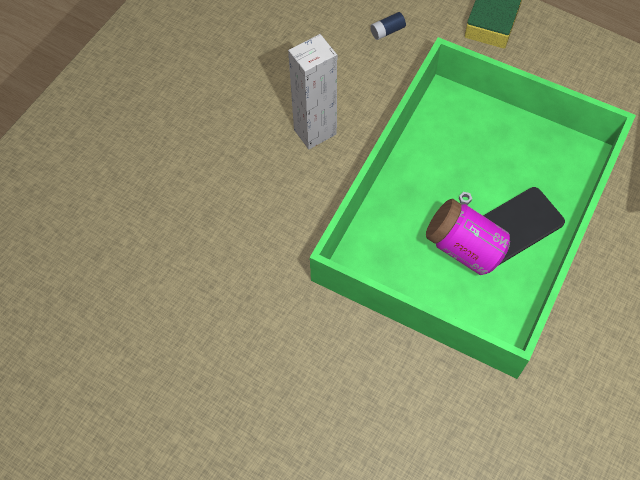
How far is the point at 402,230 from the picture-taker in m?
1.194

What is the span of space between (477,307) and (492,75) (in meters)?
0.350

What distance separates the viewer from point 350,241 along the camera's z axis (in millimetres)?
1187

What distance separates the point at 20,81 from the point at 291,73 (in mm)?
1550

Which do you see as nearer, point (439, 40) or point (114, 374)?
point (114, 374)

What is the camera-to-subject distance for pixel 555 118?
1262 mm

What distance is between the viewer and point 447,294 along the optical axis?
1.150 meters

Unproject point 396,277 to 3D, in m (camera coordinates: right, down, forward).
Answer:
(0.104, 0.051, 1.162)

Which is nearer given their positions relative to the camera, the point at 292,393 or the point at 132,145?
the point at 292,393

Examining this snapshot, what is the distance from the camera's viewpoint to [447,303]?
1144 millimetres

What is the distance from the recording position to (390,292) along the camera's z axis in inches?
42.32

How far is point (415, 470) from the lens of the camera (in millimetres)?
1051

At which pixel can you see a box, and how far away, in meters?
(314,90), 1.138 meters

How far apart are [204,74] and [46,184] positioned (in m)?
0.291

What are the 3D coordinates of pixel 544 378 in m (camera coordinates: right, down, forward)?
(0.288, 0.178, 1.100)

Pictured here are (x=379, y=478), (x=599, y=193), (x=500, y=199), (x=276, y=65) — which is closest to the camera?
(x=379, y=478)

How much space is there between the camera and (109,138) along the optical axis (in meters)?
1.271

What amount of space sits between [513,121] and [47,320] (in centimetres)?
72.2
